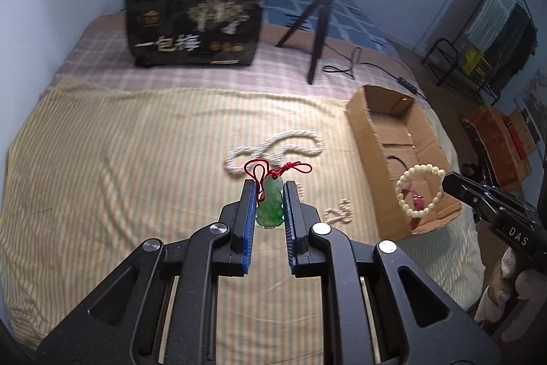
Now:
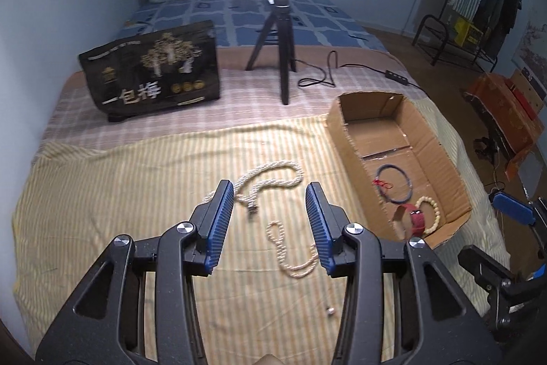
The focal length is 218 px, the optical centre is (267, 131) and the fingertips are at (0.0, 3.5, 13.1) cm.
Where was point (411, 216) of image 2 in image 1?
[414, 199]
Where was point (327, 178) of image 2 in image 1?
[342, 155]
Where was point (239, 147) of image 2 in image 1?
[268, 111]
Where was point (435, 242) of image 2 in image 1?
[425, 229]
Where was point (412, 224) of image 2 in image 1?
[414, 205]
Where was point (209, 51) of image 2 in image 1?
[255, 19]
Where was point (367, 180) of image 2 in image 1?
[381, 159]
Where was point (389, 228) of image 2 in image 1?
[397, 204]
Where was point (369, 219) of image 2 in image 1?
[374, 196]
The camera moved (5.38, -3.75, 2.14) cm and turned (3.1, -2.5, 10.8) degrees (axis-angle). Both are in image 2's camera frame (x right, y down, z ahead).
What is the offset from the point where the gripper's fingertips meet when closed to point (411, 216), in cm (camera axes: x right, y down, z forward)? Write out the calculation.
Same point in image 1: (414, 199)
Lens distortion: too large to triangulate
Estimated depth ≈ 20.5 cm
Right of the camera ≈ 17.3 cm
Down from the camera ≈ 10.2 cm
Offset = (right, down, depth) - fingertips = (17.3, 10.2, 20.5) - (0.0, 3.5, 13.1) = (17.3, 6.7, 7.4) cm
Would the fingertips close on that exact spot? no
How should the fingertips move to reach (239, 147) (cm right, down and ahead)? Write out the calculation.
Same point in image 1: (268, 111)
Lens distortion: small
Without the rotation = (268, 111) rotated by (-3.1, 2.5, -10.8) degrees = (275, 122)
Parallax in x = 275 - 239 = 36 px
Pixels from centre = 275 - 267 = 8 px
Depth = (focal length · move right - pixels from centre · move ahead) / parallax = (218 · 5.38 - 8 · 2.14) / 36 = (1172.84 - 17.12) / 36 = 1155.72 / 36 = 32.1 cm
Right of the camera = (x - centre x) · depth / focal length = (239 - 267) · 32.1 / 218 = -4.1 cm
Down from the camera = (y - centre y) · depth / focal length = (147 - 131) · 32.1 / 218 = 2.4 cm
Offset = (right, down, depth) - fingertips = (-4.1, 2.4, 32.1) - (0.0, 3.5, 13.1) = (-4.1, -1.1, 19.0) cm
Would the fingertips close on that exact spot? no
